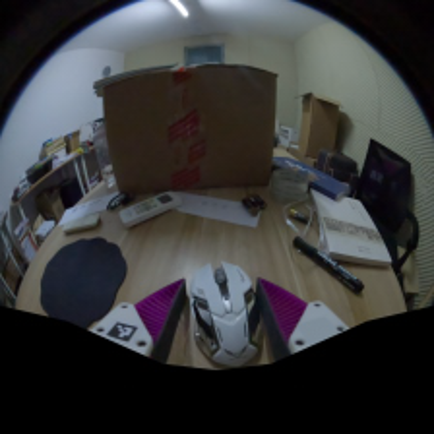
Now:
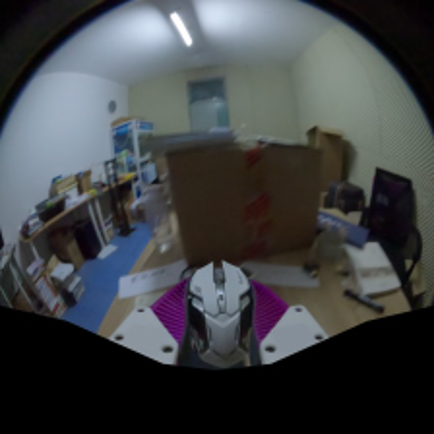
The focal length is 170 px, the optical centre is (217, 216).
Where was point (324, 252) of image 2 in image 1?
[277, 191]
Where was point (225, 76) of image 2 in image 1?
[224, 44]
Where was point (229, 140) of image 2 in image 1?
[165, 69]
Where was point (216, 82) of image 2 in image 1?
[214, 48]
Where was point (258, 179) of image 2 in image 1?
[186, 97]
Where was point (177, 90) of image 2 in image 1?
[173, 53]
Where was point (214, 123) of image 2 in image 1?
hidden
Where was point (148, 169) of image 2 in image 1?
hidden
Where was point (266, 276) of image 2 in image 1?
[192, 206]
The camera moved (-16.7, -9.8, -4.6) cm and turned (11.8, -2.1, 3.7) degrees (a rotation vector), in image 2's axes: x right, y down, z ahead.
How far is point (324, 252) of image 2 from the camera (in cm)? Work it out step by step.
Same point in image 1: (277, 191)
Lens distortion: too large to triangulate
Estimated depth ≈ 42.7 cm
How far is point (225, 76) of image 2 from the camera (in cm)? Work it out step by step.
Same point in image 1: (224, 44)
Lens distortion: too large to triangulate
Estimated depth ≈ 275.3 cm
